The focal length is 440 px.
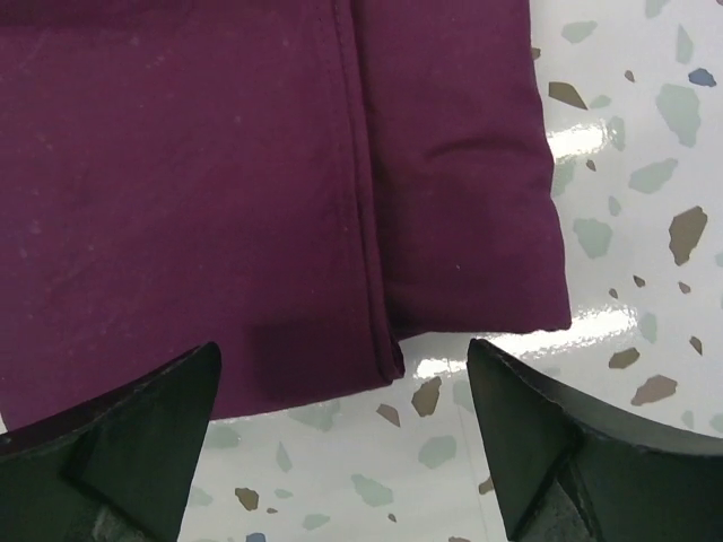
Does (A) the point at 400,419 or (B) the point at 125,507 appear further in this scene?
(A) the point at 400,419

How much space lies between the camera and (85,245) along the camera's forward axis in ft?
0.569

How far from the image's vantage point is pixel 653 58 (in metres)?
0.177

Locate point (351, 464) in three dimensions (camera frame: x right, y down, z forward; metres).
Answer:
(-0.008, 0.091, 0.210)

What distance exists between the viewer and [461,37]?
0.509ft

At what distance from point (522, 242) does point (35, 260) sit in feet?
0.626

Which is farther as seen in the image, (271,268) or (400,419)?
(400,419)

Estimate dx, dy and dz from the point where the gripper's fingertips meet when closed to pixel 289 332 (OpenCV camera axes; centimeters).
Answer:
(-2.3, -0.2, 2.3)

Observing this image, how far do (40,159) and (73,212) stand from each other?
0.075 feet

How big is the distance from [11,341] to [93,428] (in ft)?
0.476

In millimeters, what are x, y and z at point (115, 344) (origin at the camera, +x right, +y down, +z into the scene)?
(-105, 29, 181)

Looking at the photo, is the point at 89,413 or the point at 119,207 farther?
the point at 119,207

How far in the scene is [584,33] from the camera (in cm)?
17.8

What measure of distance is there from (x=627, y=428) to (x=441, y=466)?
14.6cm

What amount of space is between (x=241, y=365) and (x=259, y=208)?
63mm

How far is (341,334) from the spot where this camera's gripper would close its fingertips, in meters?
0.020

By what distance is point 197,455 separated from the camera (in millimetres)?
126

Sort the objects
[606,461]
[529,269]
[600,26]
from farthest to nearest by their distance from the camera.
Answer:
1. [600,26]
2. [529,269]
3. [606,461]

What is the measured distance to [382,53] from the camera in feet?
0.523

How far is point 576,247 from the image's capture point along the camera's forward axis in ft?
0.622

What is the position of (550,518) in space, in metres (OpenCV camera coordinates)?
(0.036, 0.048, 0.086)

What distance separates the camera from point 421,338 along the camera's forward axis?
20.0cm

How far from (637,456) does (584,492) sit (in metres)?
0.018

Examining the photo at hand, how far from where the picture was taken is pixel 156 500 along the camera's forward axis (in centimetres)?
10.0

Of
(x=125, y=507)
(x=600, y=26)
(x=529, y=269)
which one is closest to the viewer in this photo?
(x=125, y=507)

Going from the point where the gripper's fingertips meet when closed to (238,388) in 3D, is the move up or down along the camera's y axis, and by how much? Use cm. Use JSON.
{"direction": "down", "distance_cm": 2.2}

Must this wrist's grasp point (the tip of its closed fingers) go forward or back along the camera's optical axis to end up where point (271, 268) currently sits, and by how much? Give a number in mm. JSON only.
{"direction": "forward", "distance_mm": 20}
